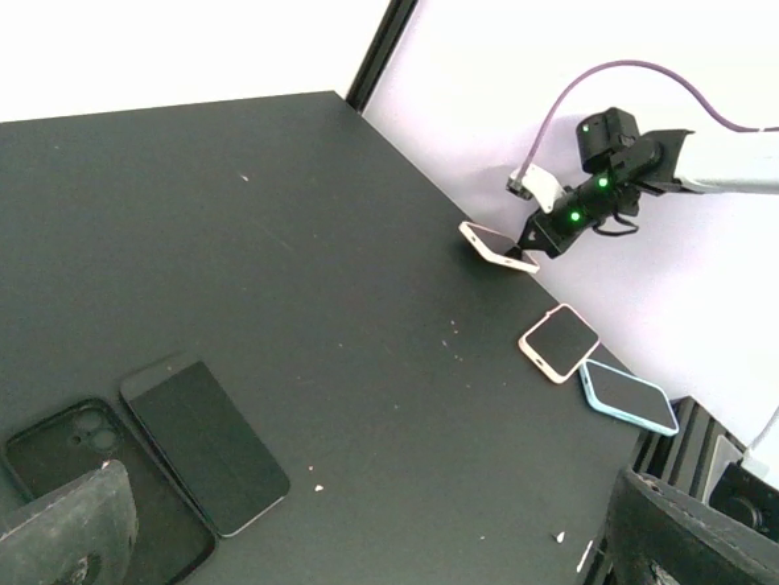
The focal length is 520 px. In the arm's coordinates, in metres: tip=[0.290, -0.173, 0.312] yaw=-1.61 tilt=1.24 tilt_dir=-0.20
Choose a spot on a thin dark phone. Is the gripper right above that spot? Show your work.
Thin dark phone: pixel (225, 468)
Going straight down, the gripper lands: below the image
Error right in the image ≈ 0.010 m
Error up in the image ≈ 0.149 m
Image right, in the arm's axes = (cos(yaw), sin(yaw)) = (cos(-1.61), sin(-1.61)) = (-0.039, -0.999)
Image up, in the arm's axes = (-sin(yaw), cos(yaw)) = (0.999, -0.039)
Move = error right * image right + error up * image up = 0.010 * (-0.039, -0.999) + 0.149 * (0.999, -0.039) = (0.148, -0.016) m
New position = tip + move = (0.290, -0.173) + (0.148, -0.016) = (0.438, -0.189) m
Length of the move = sqrt(0.148^2 + (-0.016)^2) = 0.149 m
Lined up (within 0.02 m)? 0.149 >= 0.02, so no
